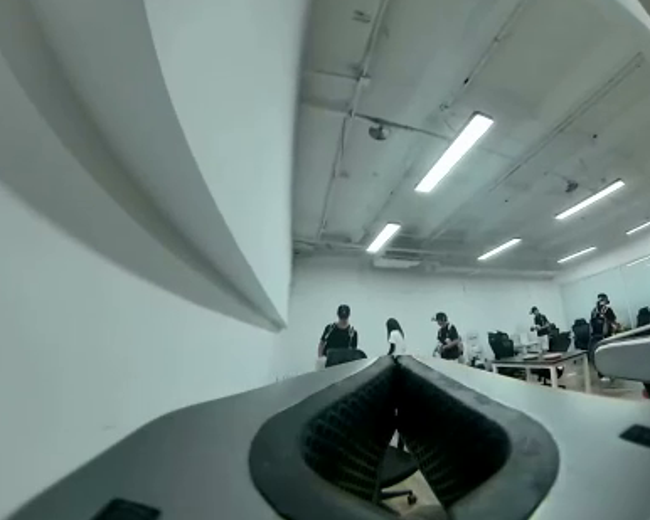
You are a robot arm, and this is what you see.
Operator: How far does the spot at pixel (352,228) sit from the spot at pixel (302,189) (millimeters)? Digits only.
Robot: 1781
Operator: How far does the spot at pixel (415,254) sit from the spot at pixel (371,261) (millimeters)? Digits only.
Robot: 1106
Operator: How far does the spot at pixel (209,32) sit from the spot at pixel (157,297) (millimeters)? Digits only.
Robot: 583
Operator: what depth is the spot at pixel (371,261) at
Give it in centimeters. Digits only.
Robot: 625.2
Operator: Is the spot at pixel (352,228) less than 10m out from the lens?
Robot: yes
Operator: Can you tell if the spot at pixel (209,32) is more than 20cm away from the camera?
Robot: yes
